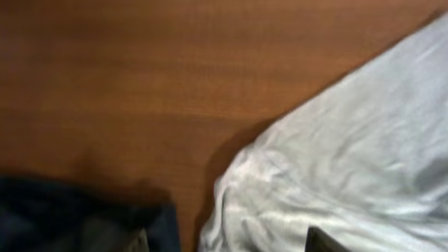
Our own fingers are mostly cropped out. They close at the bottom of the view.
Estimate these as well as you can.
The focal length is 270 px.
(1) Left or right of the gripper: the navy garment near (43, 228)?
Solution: left
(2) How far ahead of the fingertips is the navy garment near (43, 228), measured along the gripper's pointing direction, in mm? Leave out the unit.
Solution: 106
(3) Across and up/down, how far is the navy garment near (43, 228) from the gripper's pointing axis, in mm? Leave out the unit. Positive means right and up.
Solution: -164, -94
